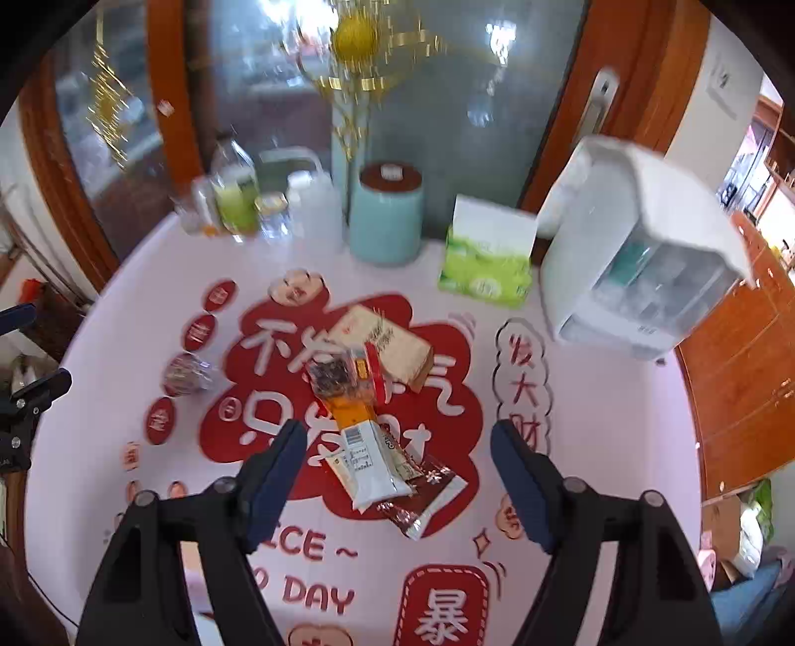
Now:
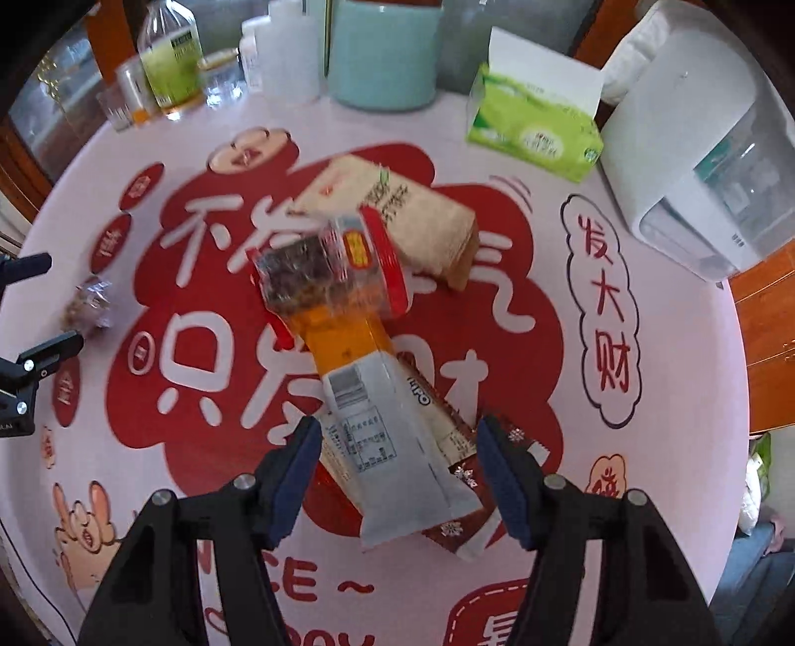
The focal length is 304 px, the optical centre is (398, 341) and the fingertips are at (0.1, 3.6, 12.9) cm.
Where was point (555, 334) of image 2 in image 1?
[477, 416]
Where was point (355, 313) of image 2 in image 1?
[359, 402]
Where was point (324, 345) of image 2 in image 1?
[342, 416]
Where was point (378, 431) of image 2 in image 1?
[366, 454]
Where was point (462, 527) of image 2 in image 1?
[409, 516]
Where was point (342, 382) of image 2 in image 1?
[350, 433]
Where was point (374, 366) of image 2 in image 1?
[366, 427]
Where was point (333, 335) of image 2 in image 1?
[347, 411]
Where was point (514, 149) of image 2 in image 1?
[468, 292]
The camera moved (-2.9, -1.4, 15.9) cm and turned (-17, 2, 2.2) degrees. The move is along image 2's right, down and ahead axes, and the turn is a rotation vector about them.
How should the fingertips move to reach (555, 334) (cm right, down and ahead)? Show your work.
In image 1: (477, 416)
Lens distortion: too large to triangulate
Depth ≈ 19.3 cm
Right of the camera ≈ 11.0 cm
Down from the camera ≈ -0.5 cm
Offset = (right, down, depth) - fingertips = (11.0, -0.5, 19.3) - (0.1, 3.6, 12.9) = (10.9, -4.1, 6.4) cm
Between the fingers? no
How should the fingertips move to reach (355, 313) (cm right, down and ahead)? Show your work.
In image 1: (359, 402)
Lens distortion: small
With the camera's turn undone = (359, 402) rotated by (17, -2, -2.2) degrees = (349, 313)
Shift in x = 349 - 355 = -6 px, too small to triangulate
Depth ≈ 14.9 cm
Right of the camera = (x - centre x) · depth / focal length = (355 - 398) · 14.9 / 304 = -2.1 cm
Down from the camera = (y - centre y) · depth / focal length = (313 - 341) · 14.9 / 304 = -1.4 cm
Offset = (right, down, depth) - fingertips = (-2.1, -1.4, 14.9) - (0.1, 3.6, 12.9) = (-2.2, -5.0, 2.0) cm
Between the fingers? no
